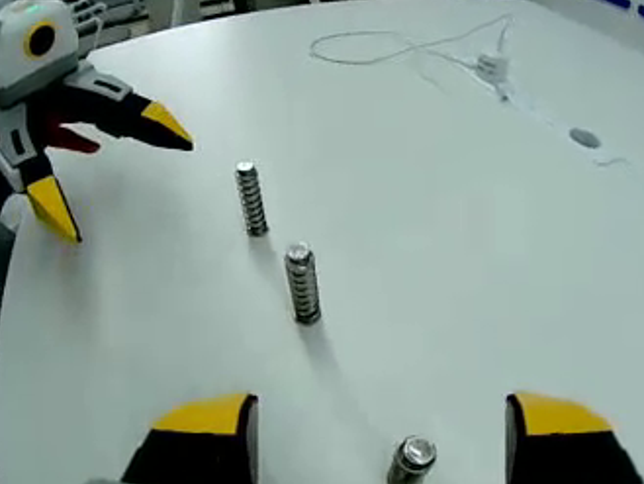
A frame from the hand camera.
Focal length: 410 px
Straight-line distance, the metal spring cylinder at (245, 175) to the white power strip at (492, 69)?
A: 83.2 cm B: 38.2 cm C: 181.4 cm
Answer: B
